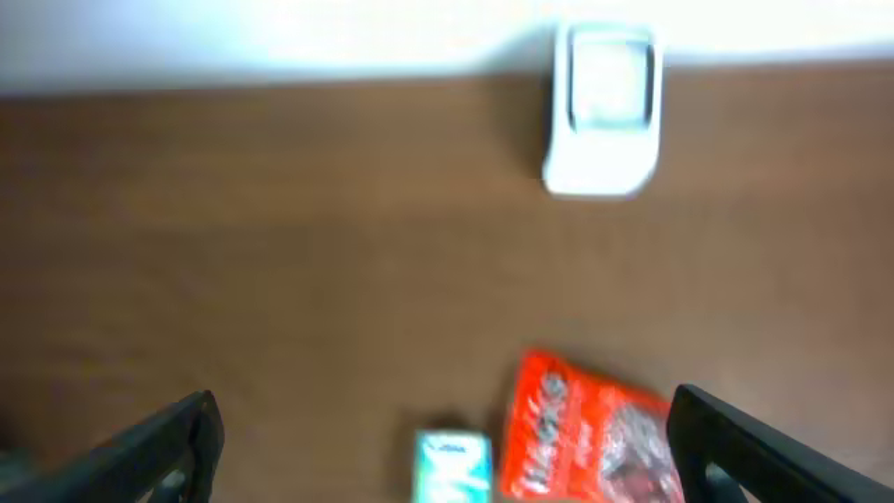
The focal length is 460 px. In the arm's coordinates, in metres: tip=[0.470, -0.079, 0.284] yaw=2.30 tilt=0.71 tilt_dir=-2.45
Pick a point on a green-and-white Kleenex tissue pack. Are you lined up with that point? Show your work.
Green-and-white Kleenex tissue pack: pixel (451, 474)
Going straight down, the gripper lands at: (435, 381)
Gap right in the picture: about 0.013 m
Gap up in the picture: about -0.067 m
Picture right, in the arm's axes = (cos(yaw), sin(yaw)) = (cos(2.30), sin(2.30)) = (-0.666, 0.746)
Picture up, in the arm's axes = (-sin(yaw), cos(yaw)) = (-0.746, -0.666)
Move = gap right * picture right + gap up * picture up = 0.013 * (-0.666, 0.746) + (-0.067) * (-0.746, -0.666) = (0.041, 0.054) m
Target = tip + move = (0.470, -0.079) + (0.041, 0.054) = (0.511, -0.025) m
Distance to move = sqrt(0.041^2 + 0.054^2) = 0.068 m
Lined up (within 0.02 m)? 0.068 >= 0.02, so no
